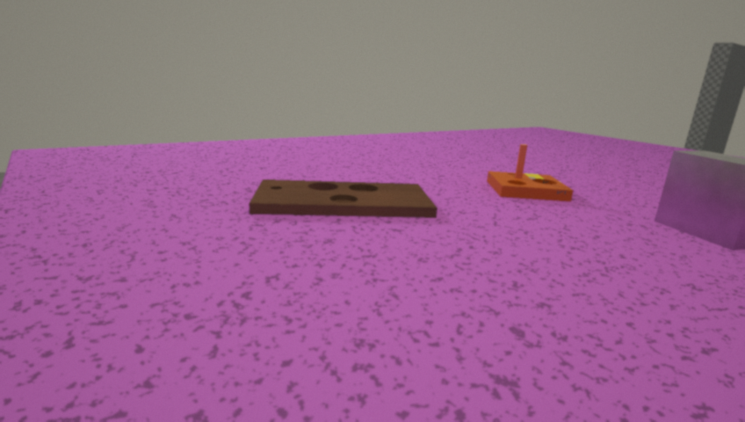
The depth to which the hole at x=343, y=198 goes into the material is 0.4 cm.
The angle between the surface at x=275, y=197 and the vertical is 90°.
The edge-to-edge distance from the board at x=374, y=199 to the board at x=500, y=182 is 7.6 cm.
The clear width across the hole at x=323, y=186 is 2.6 cm.
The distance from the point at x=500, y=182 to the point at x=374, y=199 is 13.7 cm.
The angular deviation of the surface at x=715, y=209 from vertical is 0°.
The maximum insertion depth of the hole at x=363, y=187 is 0.6 cm.
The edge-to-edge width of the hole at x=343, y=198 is 2.2 cm.
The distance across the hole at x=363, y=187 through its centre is 2.6 cm.
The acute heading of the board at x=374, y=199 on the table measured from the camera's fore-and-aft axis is 83°.
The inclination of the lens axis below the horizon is 18°.
